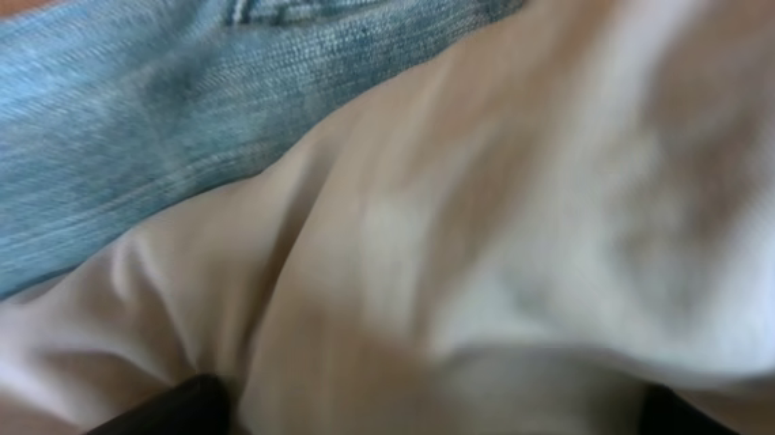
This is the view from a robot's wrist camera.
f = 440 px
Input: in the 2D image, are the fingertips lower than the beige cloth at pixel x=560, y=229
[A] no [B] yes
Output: [B] yes
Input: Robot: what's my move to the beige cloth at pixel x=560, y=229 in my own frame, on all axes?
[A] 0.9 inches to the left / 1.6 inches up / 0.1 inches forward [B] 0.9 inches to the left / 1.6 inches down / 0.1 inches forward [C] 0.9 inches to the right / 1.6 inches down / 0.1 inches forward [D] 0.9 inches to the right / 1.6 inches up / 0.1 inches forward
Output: [D] 0.9 inches to the right / 1.6 inches up / 0.1 inches forward
